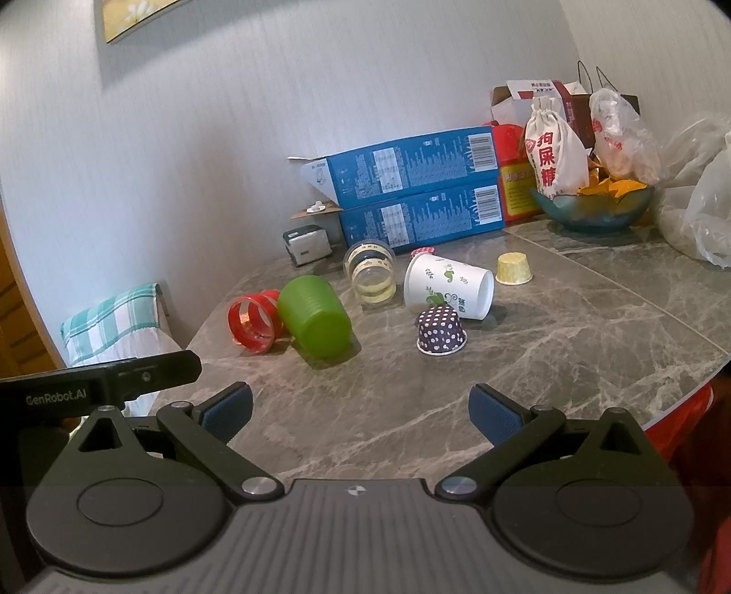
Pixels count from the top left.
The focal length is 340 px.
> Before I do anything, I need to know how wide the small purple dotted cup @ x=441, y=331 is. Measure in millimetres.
43 mm
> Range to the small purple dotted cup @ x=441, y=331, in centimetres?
30.8 cm
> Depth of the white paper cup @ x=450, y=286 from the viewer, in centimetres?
33.6 cm
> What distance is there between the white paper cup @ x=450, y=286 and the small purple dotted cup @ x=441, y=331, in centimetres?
5.4 cm
